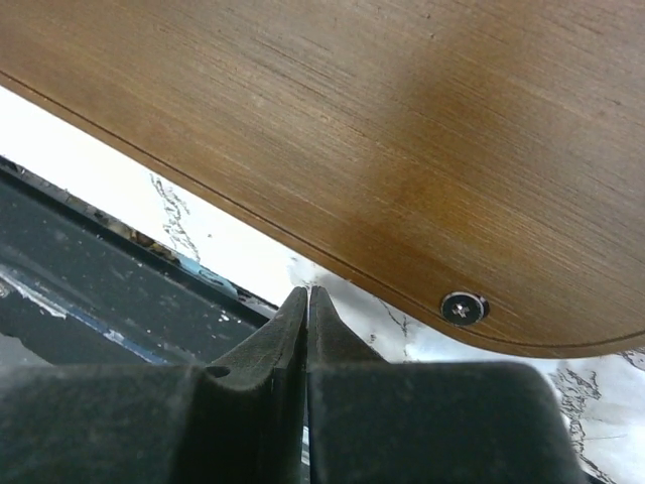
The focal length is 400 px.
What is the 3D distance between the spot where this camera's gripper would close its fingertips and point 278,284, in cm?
2.4

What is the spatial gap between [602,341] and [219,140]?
5.73 inches

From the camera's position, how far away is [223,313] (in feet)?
0.62

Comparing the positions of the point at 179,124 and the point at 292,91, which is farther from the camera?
the point at 179,124

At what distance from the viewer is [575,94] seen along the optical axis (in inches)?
3.84

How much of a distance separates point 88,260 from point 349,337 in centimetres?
17.1

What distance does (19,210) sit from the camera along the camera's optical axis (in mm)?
205

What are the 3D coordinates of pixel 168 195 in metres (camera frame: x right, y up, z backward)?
(-0.066, 0.021, -0.166)

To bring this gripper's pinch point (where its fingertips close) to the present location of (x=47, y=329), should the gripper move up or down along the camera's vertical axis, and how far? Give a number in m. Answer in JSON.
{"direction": "down", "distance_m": 0.033}

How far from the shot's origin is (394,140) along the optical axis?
115 mm

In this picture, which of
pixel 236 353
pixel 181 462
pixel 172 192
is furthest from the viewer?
pixel 172 192

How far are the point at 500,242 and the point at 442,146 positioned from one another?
1.33 inches

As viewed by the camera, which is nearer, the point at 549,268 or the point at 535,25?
the point at 535,25

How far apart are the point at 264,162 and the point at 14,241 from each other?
0.17 metres

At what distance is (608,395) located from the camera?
0.14 meters

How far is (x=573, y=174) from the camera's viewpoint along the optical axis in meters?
0.10

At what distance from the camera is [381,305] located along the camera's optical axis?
15.6cm

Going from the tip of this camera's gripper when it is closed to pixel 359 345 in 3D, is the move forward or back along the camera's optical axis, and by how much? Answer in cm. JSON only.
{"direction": "back", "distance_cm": 6.0}

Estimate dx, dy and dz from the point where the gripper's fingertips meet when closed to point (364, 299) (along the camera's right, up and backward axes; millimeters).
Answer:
(21, -2, -9)

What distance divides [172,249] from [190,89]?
7.6 centimetres

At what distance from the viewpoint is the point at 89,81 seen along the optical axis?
149 mm

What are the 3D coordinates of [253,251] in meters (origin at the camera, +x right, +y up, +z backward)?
(-0.030, -0.003, -0.165)

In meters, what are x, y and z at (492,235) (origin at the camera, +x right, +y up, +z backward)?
(0.050, 0.003, -0.118)

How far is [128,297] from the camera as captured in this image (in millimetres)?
208

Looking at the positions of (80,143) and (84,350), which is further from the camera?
(84,350)

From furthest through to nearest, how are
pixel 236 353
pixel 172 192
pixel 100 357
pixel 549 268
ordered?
pixel 100 357
pixel 172 192
pixel 549 268
pixel 236 353
